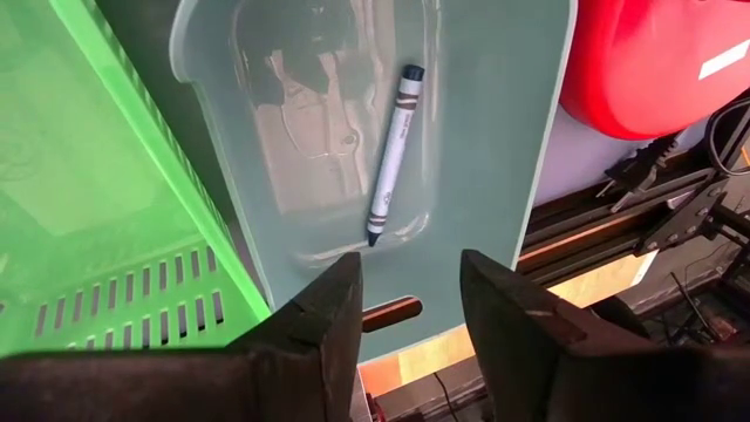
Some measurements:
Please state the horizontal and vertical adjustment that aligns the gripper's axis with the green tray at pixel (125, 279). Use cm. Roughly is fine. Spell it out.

twelve centimetres to the left / three centimetres down

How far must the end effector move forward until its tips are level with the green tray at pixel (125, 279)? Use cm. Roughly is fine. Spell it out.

four centimetres

